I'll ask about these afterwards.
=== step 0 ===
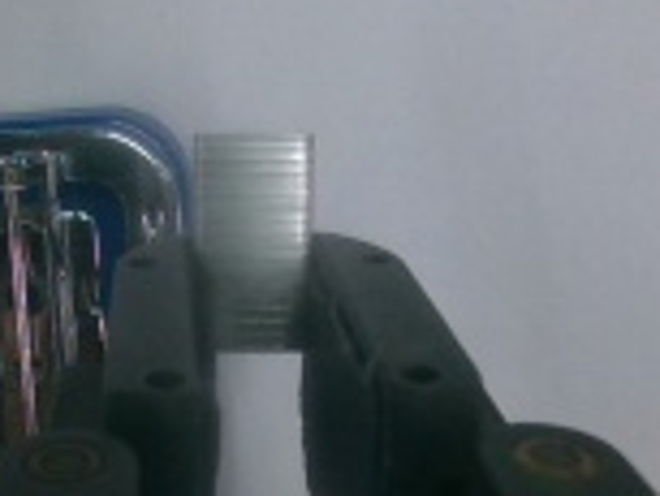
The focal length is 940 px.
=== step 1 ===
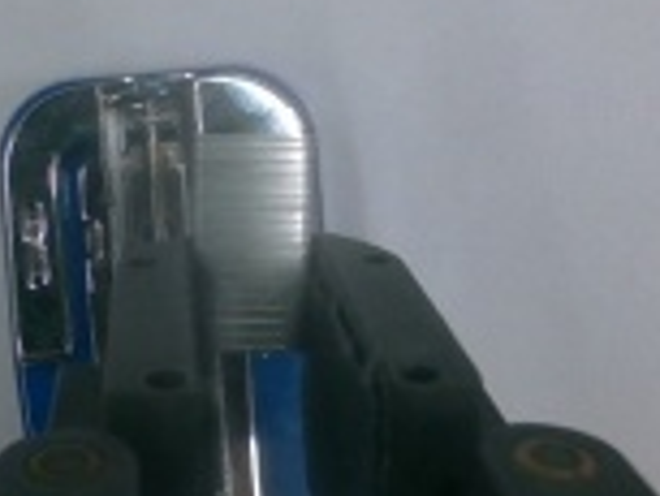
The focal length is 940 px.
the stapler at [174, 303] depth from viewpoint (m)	0.089
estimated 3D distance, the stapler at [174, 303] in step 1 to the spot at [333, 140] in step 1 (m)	0.090
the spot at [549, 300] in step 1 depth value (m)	0.179
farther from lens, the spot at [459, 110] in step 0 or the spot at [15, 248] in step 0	spot at [459, 110] in step 0
